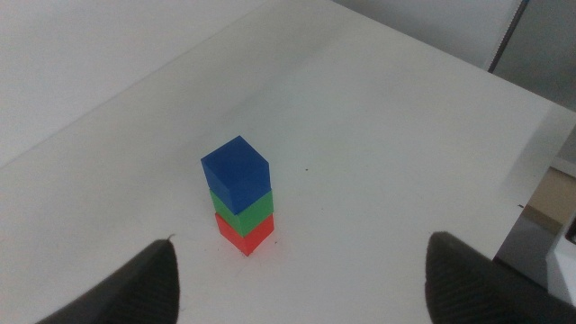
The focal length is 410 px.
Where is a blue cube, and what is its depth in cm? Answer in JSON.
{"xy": [237, 169], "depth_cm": 41.7}
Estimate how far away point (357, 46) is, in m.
0.741
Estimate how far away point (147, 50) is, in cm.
68.9
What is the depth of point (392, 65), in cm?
70.6
